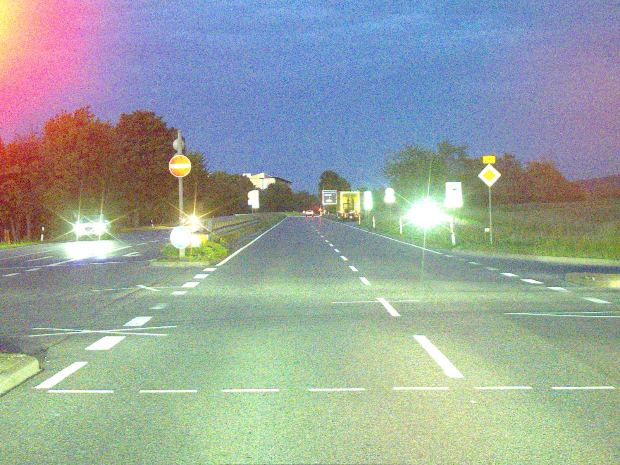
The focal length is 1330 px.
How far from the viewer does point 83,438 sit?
8.95 metres

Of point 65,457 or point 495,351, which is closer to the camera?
point 65,457

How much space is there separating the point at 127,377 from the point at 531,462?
5.06 m

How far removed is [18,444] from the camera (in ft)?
28.5

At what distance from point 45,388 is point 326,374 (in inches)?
106

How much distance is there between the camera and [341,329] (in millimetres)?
17040

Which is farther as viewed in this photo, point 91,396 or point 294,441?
point 91,396

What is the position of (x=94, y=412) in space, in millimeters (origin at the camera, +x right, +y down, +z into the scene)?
(-1621, 1348, 9989)

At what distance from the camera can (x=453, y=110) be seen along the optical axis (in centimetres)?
4674

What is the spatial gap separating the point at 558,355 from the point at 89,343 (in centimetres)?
535

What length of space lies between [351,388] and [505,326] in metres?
6.59

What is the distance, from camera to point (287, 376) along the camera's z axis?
12236 millimetres

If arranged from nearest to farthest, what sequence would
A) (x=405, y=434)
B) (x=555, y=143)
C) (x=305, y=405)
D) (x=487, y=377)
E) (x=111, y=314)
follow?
(x=405, y=434), (x=305, y=405), (x=487, y=377), (x=111, y=314), (x=555, y=143)

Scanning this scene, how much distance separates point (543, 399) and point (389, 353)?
3.51 m

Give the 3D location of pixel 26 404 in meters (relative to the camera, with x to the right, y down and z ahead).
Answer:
(-2.23, 1.34, 10.43)

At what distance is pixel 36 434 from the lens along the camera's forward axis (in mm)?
9033

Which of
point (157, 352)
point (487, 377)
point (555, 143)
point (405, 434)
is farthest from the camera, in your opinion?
point (555, 143)

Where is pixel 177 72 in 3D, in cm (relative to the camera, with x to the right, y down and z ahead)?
(-360, -430, 3595)

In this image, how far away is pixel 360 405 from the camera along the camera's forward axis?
10.3 m

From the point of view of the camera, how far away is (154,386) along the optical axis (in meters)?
11.5

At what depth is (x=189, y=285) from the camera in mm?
26730

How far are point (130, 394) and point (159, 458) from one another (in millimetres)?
2997

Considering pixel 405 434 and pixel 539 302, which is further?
pixel 539 302
